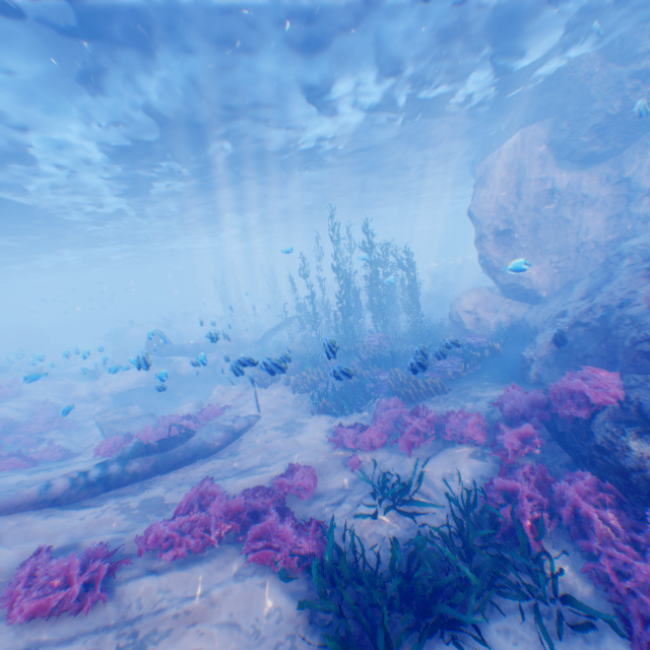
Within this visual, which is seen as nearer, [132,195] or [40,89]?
[40,89]

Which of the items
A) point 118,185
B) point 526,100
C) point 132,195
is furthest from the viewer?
point 132,195

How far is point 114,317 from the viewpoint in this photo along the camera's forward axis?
57.7 m

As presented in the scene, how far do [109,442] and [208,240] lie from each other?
3586 cm

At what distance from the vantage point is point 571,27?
1216cm

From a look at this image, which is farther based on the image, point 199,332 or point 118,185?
point 199,332

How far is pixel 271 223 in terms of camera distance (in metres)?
39.0

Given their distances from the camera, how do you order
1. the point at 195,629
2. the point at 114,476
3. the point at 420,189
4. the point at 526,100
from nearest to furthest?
1. the point at 195,629
2. the point at 114,476
3. the point at 526,100
4. the point at 420,189

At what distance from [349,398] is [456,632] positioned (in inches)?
347

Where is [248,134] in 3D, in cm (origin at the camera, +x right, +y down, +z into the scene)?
(-383, -952, 1625)

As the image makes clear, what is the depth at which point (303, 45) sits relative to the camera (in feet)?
35.5

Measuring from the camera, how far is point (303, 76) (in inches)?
490

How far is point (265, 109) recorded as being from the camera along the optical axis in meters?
14.2

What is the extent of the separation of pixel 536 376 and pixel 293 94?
46.0 ft

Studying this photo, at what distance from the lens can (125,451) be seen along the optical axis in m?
8.93

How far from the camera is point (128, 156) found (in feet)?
54.2

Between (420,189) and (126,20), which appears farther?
(420,189)

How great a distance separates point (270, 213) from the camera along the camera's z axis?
3375cm

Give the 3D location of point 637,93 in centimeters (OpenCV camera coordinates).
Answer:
(1205, -891, 1254)

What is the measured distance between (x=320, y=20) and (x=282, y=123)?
241 inches

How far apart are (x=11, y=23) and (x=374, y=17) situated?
32.7 feet

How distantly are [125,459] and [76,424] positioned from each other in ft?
39.7

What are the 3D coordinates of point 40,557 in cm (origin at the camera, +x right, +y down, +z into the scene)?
(-462, 377, 527)
